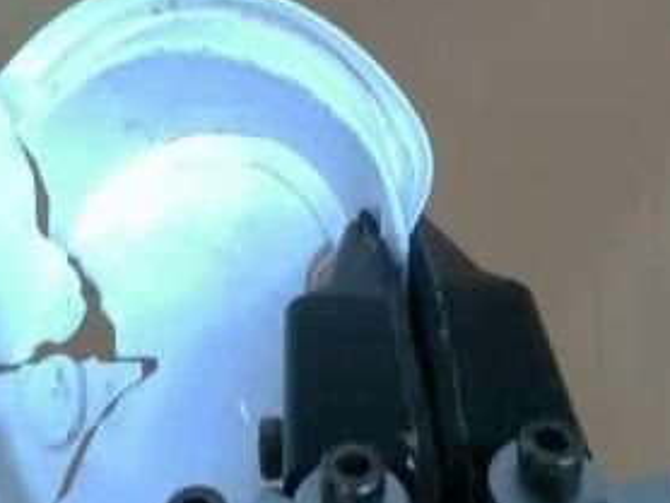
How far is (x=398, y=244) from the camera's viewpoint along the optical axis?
0.442 feet

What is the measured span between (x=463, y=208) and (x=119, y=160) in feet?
0.511

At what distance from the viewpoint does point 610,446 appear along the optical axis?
0.239 m

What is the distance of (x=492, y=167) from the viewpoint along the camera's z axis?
0.284m

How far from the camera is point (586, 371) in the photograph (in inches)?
9.82

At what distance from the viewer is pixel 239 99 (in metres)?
0.146

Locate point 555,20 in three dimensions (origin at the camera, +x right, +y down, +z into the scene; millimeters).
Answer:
(87, -68, 310)

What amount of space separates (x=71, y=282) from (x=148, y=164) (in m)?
0.022

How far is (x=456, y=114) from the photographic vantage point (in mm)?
295

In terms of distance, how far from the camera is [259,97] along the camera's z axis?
145 millimetres

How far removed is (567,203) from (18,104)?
0.194 m

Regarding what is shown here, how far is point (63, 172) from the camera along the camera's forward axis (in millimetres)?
146

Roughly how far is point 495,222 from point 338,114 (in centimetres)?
14.5

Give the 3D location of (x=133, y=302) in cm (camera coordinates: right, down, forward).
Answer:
(-3.8, 0.7, 14.8)

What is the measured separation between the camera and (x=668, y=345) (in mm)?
251

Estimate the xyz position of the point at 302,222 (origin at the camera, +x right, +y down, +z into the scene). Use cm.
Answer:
(-0.6, -0.4, 14.9)
